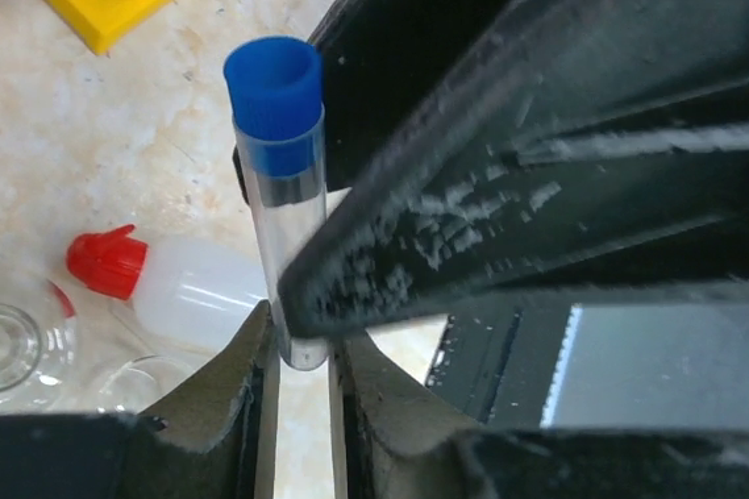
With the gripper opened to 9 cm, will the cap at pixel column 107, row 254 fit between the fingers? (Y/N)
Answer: Y
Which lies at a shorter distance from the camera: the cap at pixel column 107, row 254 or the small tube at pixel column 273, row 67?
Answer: small tube
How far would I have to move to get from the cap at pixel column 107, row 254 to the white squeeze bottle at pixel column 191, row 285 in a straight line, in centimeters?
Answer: 4.7
